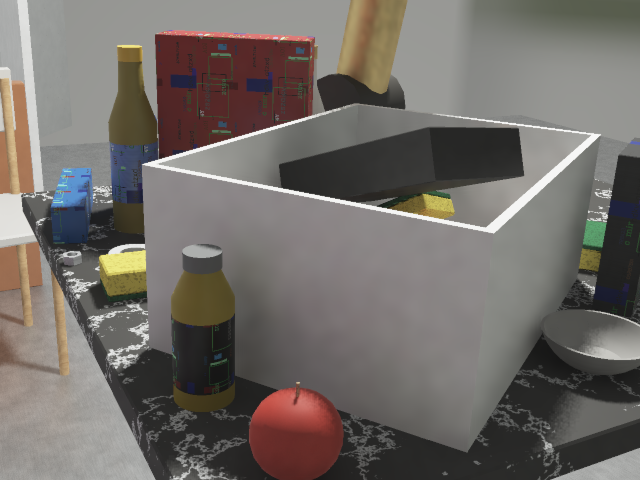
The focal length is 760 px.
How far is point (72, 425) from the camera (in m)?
2.014
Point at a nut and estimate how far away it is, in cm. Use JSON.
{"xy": [72, 258], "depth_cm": 86.0}
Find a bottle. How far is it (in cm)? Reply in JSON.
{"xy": [130, 141], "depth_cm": 93.3}
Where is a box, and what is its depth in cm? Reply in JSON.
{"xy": [408, 164], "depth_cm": 64.6}
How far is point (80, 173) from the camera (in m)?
1.057
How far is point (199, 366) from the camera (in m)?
0.578
